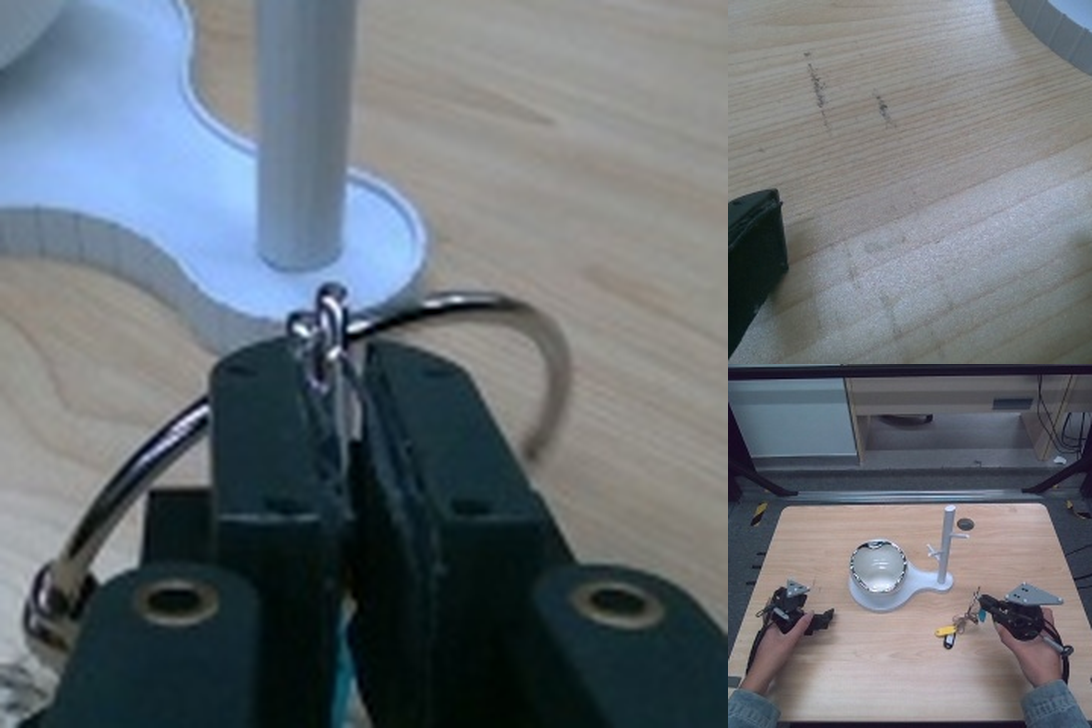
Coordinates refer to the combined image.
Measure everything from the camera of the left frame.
**Question:** camera to pixel (71, 37) distance pls
(in centimeters) A rough figure will do.
**Answer:** 31 centimetres

**Question:** Report the depth value at pixel (447, 715). (in centimeters) A rough figure will do.
**Answer:** 8 centimetres

**Question:** nearer the camera? pixel (413, 502) or pixel (62, 472)
**Answer:** pixel (413, 502)

**Question:** pixel (571, 31) further from lens than pixel (705, 675)
Yes or no?
**Answer:** yes

**Question:** I'm wondering how far pixel (458, 483) is from pixel (705, 675). (in centimeters) A rough figure will do.
**Answer:** 2 centimetres

**Question:** i need the depth for pixel (458, 483)
(in centimeters) A rough figure will do.
**Answer:** 8 centimetres

**Question:** Kindly provide the distance between pixel (71, 37) and pixel (62, 472). (in centimeters) A rough figure will do.
**Answer:** 15 centimetres

**Question:** distance pixel (571, 31) and pixel (447, 715)
(in centimeters) A rough figure will do.
**Answer:** 30 centimetres

